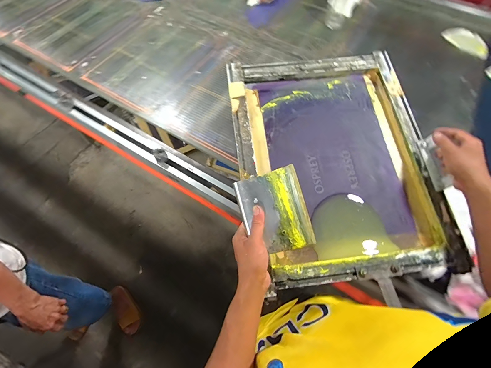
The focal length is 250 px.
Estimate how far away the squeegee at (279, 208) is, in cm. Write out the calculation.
Opposite edges: (262, 175), (286, 251)
Physical span ≈ 13.6 cm
Apparent span = √((286 - 262)² + (251 - 175)²) = 80 px
Depth = focal length × physical span / apparent span = 250 × 13.6 / 80 = 42.5 cm
